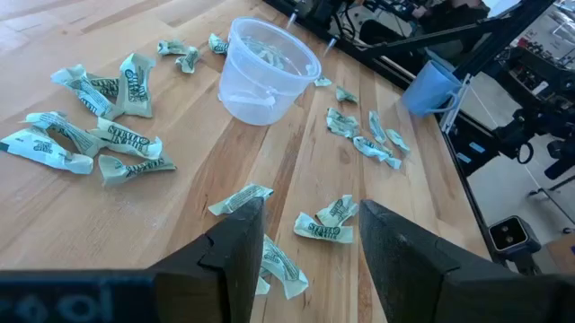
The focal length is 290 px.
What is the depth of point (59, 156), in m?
0.200
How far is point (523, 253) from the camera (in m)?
0.405
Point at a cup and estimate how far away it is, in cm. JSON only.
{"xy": [263, 69], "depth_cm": 27.7}
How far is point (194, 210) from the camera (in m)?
0.238
